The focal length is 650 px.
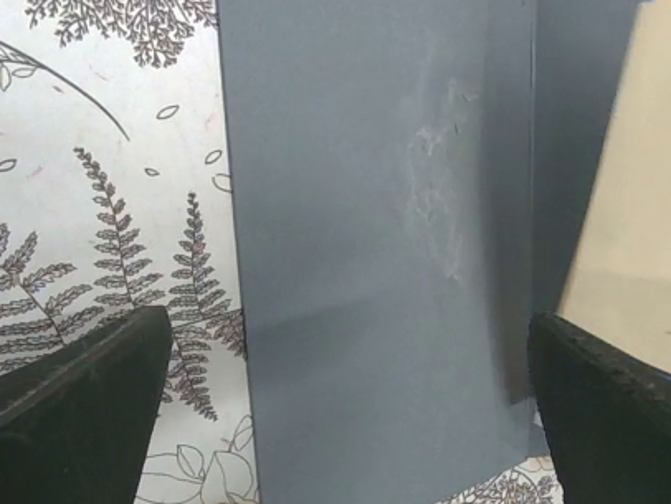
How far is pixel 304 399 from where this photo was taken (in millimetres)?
190

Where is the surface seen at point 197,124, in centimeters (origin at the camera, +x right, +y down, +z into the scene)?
(-3.4, -3.1, 15.9)

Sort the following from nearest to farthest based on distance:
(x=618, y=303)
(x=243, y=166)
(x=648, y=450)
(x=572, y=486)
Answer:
(x=648, y=450), (x=572, y=486), (x=243, y=166), (x=618, y=303)

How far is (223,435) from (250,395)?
0.042 feet

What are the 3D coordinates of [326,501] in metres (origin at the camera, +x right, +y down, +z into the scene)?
(-0.003, 0.077, 0.200)

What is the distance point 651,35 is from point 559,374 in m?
0.09

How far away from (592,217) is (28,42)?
14.7 cm

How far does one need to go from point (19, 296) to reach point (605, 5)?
0.694 feet

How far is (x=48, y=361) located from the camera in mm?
108

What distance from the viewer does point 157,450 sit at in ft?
0.55

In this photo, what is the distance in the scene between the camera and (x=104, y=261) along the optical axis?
0.15 metres

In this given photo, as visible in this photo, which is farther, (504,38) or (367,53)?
(504,38)

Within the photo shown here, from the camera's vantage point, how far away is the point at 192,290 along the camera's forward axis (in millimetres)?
166

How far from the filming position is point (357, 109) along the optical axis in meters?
0.18

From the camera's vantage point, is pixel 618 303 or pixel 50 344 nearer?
pixel 50 344

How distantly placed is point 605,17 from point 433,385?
14.5cm

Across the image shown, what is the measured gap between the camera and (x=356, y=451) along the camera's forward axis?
0.20m

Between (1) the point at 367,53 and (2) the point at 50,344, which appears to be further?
(1) the point at 367,53

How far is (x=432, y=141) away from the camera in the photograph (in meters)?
0.20

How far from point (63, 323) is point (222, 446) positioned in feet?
0.18

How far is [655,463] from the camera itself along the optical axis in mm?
86

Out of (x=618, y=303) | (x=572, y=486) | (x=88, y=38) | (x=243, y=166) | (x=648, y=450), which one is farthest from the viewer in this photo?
(x=618, y=303)

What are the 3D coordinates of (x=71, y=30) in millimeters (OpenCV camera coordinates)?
(-57, -48, 142)
